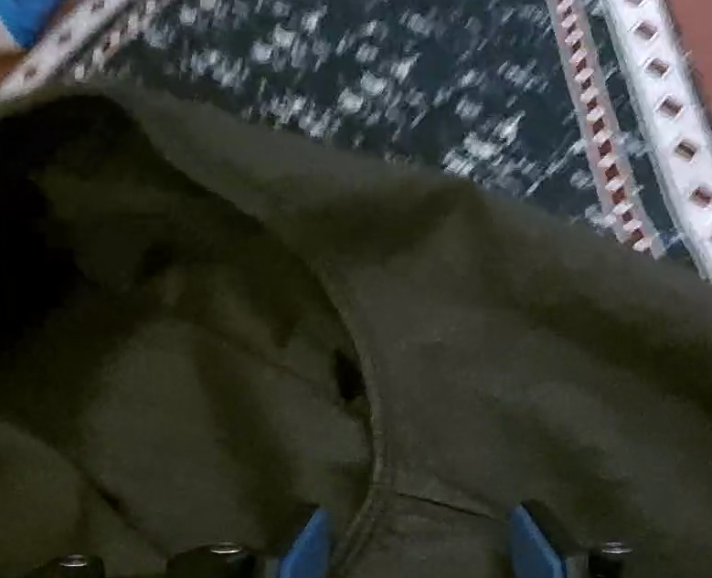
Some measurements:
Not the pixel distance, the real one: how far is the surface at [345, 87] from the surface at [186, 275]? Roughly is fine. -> roughly 10 cm
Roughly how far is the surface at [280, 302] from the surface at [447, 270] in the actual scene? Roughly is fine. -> roughly 5 cm
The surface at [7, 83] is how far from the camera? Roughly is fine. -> roughly 29 cm
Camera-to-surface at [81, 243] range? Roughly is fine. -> roughly 21 cm
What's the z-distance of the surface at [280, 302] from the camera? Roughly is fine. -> roughly 20 cm
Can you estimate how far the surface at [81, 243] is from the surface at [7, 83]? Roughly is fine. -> roughly 14 cm
